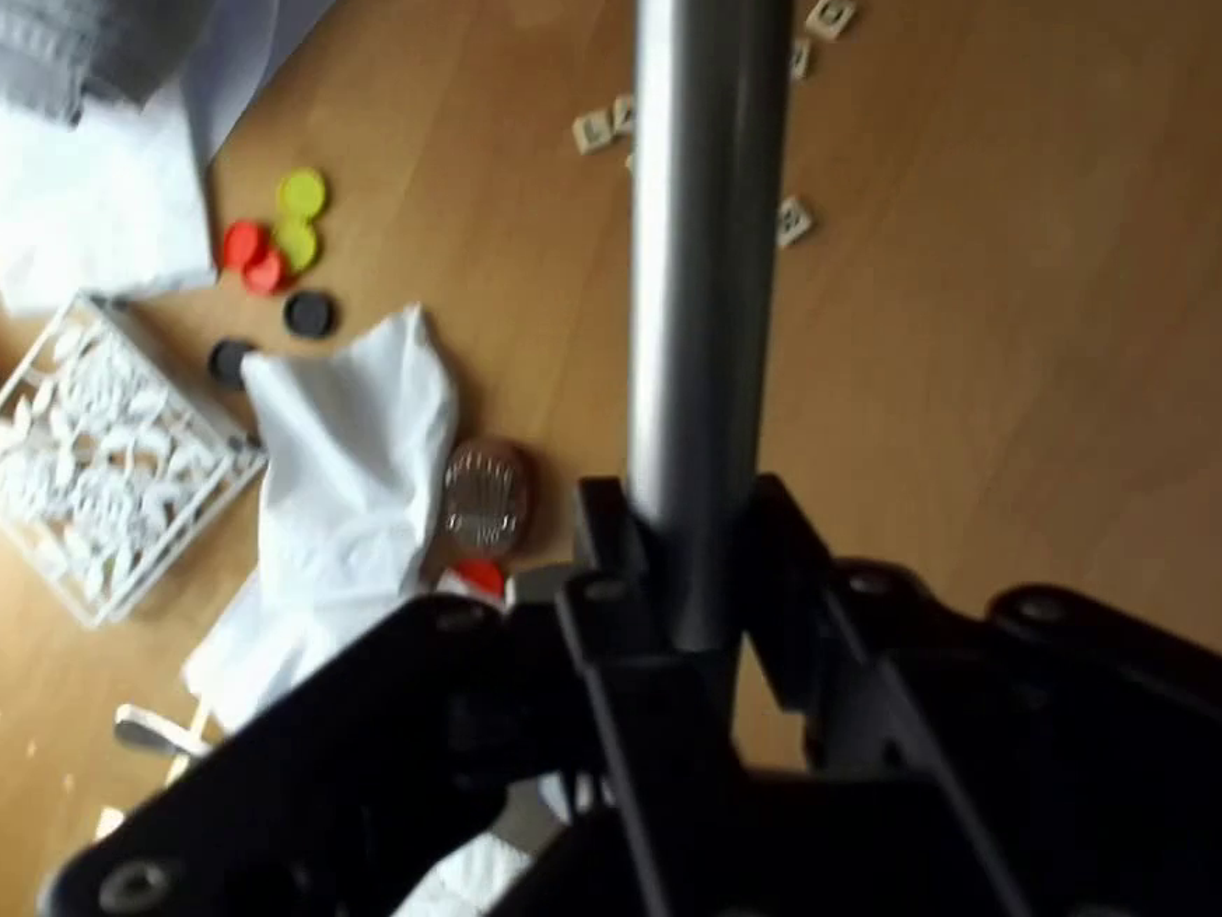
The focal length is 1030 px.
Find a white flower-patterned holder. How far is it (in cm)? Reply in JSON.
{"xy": [109, 459], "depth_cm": 63.6}
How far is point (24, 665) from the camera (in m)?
0.697
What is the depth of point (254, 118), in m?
0.649
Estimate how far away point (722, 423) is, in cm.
14.7
